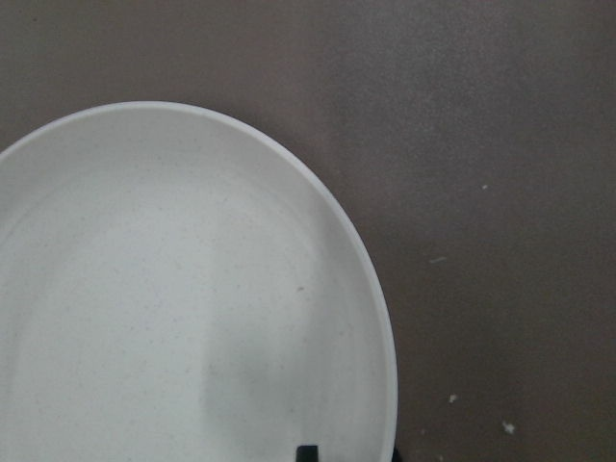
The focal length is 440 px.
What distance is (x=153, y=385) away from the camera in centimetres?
18.0

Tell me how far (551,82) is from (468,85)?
3.0 centimetres

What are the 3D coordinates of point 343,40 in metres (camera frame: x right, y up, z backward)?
(0.014, 0.080, -0.189)

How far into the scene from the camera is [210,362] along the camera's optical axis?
176 mm

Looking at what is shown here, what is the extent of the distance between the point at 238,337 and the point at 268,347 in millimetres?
13

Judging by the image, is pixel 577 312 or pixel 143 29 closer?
pixel 577 312

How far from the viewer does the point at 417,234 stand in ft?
0.551

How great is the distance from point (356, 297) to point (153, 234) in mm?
93

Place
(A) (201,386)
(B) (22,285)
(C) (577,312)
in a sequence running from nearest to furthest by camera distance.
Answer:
(C) (577,312) → (A) (201,386) → (B) (22,285)

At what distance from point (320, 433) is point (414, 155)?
0.360 ft

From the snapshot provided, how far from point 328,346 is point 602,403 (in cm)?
9.1

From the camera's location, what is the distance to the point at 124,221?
0.195 m

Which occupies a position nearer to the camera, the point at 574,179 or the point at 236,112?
the point at 574,179

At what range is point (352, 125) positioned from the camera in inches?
7.15

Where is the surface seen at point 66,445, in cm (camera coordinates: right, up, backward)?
(-10.1, -9.0, -18.4)

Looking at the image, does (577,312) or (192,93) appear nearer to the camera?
(577,312)

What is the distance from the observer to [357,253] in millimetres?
156

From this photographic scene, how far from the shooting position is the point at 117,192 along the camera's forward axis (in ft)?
0.640

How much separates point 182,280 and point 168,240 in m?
0.019

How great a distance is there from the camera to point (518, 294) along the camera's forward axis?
0.156 metres

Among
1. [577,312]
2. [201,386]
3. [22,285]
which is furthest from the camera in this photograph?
[22,285]

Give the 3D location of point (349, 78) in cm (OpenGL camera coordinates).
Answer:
(1.7, 6.3, -18.6)

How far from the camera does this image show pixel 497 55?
17.3 centimetres
